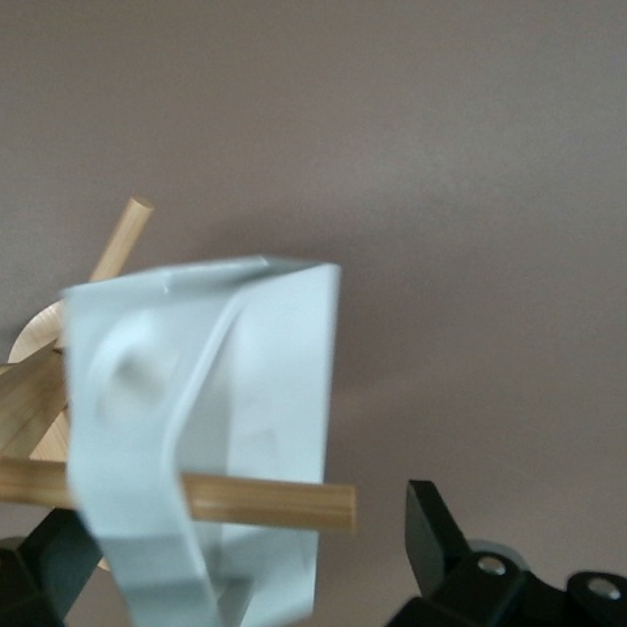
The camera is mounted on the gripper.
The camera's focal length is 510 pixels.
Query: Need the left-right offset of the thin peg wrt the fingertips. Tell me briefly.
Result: My estimate is 0.7 cm right.
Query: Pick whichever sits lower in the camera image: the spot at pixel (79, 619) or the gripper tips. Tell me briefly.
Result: In the camera image, the spot at pixel (79, 619) appears lower than the gripper tips.
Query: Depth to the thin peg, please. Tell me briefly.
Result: Around 10.6 cm.
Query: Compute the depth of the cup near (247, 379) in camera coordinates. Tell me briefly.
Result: Around 12.5 cm.
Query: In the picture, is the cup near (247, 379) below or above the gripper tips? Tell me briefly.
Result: The cup near (247, 379) appears above the gripper tips in the picture.
